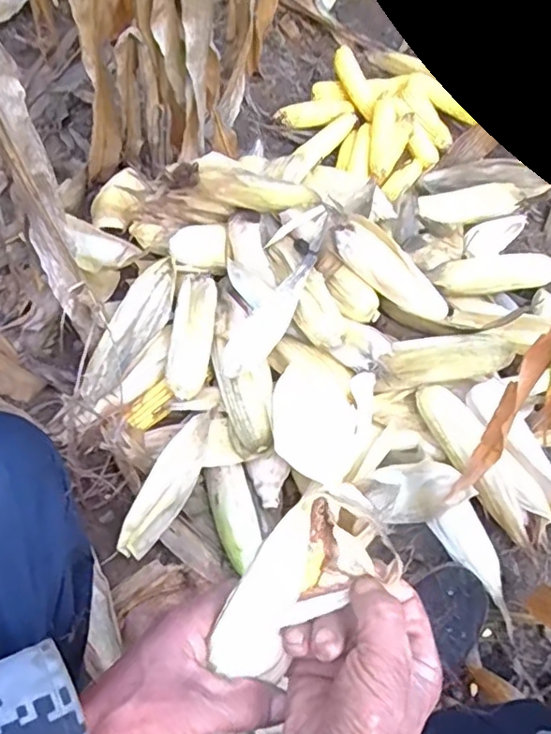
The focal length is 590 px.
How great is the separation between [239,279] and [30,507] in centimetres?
57.4

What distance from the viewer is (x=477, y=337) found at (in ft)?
2.843

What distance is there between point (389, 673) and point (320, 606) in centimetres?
5.6

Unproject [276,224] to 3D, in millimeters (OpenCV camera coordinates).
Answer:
(2, -227, 934)

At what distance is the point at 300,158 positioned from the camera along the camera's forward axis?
1.020 m

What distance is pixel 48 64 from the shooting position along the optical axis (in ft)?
4.119

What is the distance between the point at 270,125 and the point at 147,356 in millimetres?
637

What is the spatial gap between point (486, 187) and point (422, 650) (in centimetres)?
101.1

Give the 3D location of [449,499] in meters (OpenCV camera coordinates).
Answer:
(0.239, 0.183, 0.811)

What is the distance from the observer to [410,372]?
876mm

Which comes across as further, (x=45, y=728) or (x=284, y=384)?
(x=284, y=384)

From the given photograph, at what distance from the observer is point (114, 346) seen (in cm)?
86.3

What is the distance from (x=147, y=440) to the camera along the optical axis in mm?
803

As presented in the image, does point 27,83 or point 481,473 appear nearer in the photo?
point 481,473

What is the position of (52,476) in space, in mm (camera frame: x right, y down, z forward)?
(-152, 75, 403)

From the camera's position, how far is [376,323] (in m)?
0.932

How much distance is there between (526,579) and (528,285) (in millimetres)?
517

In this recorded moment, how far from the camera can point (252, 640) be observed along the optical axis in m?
0.366

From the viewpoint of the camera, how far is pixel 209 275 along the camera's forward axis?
91.9 centimetres

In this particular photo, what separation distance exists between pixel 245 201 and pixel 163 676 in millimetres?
723

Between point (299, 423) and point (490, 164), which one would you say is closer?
point (299, 423)

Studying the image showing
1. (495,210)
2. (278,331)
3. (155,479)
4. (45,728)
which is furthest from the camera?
(495,210)

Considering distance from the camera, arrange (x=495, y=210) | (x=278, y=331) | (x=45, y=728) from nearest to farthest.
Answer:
(x=45, y=728)
(x=278, y=331)
(x=495, y=210)
